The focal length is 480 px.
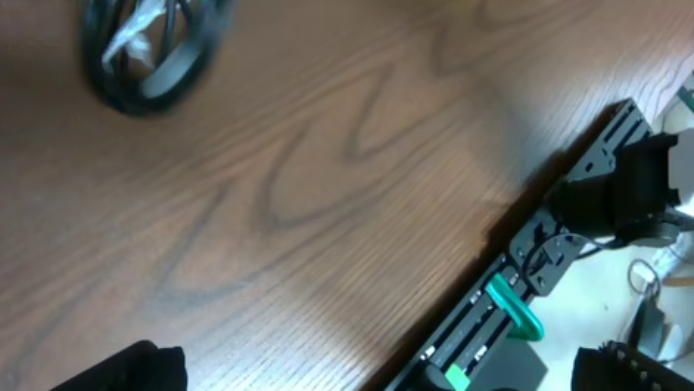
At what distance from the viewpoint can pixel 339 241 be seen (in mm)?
411

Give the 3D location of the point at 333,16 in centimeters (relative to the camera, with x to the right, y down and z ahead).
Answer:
(-1.1, -16.5, 44.7)

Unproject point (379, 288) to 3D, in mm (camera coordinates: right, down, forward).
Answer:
(29, 81, 418)

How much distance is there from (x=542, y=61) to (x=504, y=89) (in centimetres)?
7.8

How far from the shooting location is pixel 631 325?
1.692 metres

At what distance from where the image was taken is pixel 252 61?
408mm

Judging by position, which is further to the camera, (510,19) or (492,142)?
(510,19)

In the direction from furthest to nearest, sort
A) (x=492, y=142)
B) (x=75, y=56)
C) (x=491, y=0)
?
1. (x=491, y=0)
2. (x=492, y=142)
3. (x=75, y=56)

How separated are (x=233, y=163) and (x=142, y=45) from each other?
0.111 metres

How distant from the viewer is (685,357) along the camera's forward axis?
5.762 ft

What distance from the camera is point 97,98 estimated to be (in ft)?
1.171

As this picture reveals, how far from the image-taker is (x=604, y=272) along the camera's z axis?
167.7 centimetres

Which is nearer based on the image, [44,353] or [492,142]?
[44,353]

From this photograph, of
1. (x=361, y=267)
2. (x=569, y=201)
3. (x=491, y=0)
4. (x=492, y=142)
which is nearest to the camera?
(x=361, y=267)

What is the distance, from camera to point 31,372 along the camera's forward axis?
12.33 inches

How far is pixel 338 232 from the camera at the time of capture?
16.21 inches

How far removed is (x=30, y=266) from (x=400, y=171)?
0.291m

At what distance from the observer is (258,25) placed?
416 millimetres

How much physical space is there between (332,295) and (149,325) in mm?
138

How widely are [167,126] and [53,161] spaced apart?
78 mm

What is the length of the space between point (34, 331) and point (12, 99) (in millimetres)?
154

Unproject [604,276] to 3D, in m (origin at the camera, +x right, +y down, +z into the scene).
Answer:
(0.942, 0.296, 1.673)

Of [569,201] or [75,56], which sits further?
[569,201]
